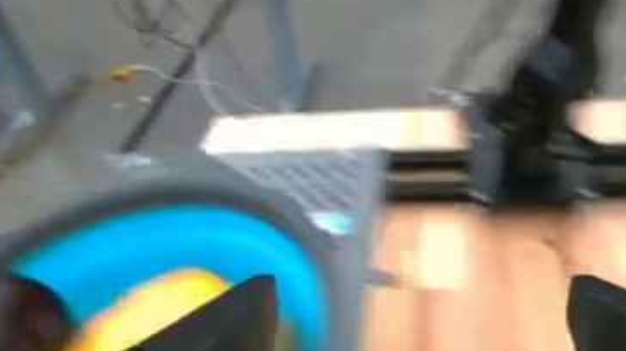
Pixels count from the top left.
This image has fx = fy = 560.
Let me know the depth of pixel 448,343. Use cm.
45.6 cm from the camera.

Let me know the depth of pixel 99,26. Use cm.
That's 338.9 cm.

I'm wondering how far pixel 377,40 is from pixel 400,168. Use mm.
Around 2266 mm.

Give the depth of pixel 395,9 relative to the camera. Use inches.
It's about 118.8 in away.

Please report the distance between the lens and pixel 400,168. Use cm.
That's 62.9 cm.

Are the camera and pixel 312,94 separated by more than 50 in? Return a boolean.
true

